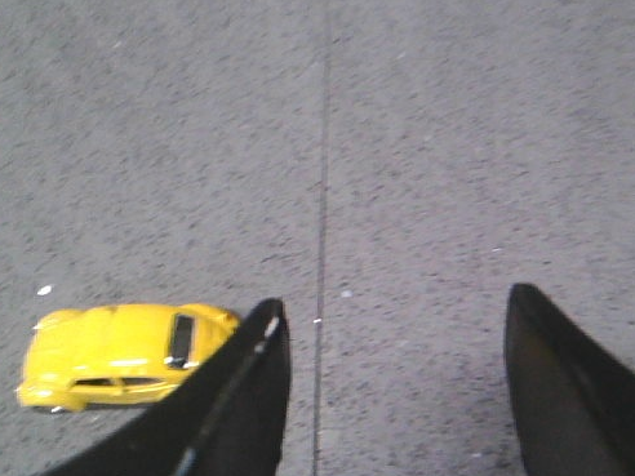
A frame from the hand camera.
Prompt: Which way should the end effector shift to line up with the yellow beetle, left or right?
Response: left

Prompt: Is the gripper going to be short of the yellow beetle even after moving 0.073 m in the direction it points? True or false?
Response: true

Prompt: In the wrist-mounted camera's picture, how far above or below the tool's aim does the yellow beetle appear, in m?
Response: 0.113 down

